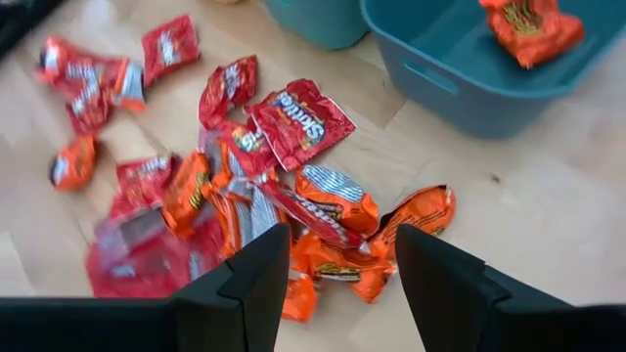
* **closest between the point at column 526, row 118 and the point at column 147, row 78:** The point at column 526, row 118
* **the point at column 164, row 257 depth:** 10.7 inches
* **the point at column 223, row 132 depth:** 11.1 inches
